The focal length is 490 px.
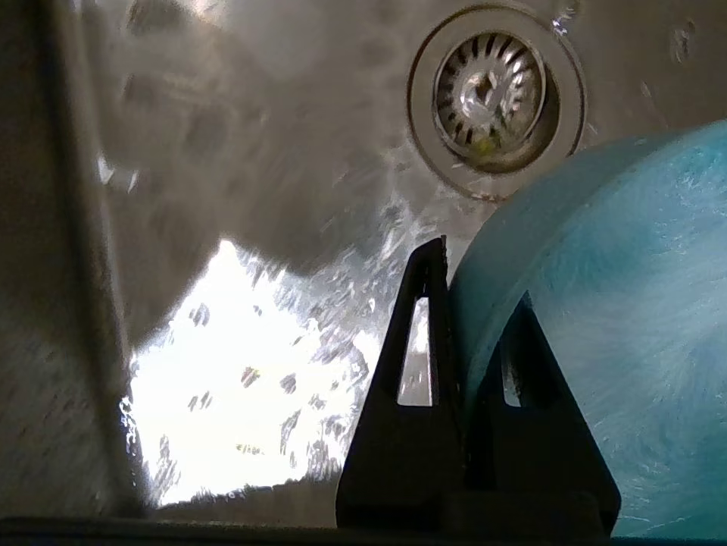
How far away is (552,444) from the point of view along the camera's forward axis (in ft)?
0.241

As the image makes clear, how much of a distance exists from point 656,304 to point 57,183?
0.870ft

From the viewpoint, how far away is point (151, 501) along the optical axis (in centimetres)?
28.3

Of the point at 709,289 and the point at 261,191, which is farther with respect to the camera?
the point at 261,191

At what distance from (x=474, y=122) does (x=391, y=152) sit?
5.5 cm

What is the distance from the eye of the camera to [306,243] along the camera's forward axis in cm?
28.0

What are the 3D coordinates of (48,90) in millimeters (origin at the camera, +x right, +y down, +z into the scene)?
(-152, -88, 250)

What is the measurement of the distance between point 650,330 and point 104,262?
0.257m

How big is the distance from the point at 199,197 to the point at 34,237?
0.076 metres

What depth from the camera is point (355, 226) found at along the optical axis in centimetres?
28.3

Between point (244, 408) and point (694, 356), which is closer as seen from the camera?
point (694, 356)

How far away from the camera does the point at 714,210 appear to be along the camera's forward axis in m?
0.127

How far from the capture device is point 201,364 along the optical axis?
27.7 cm

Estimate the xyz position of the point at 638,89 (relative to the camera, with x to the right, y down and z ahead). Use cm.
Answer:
(17.4, -11.6, 29.6)

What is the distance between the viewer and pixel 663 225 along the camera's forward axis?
0.130 m

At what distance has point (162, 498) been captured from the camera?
0.283 m

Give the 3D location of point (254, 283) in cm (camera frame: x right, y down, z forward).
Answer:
(-5.9, 0.6, 27.8)

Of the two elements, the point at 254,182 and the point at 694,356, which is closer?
the point at 694,356

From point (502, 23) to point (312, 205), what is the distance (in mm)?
157

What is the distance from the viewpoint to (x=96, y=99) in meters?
0.261

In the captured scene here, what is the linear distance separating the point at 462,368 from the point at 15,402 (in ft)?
0.644
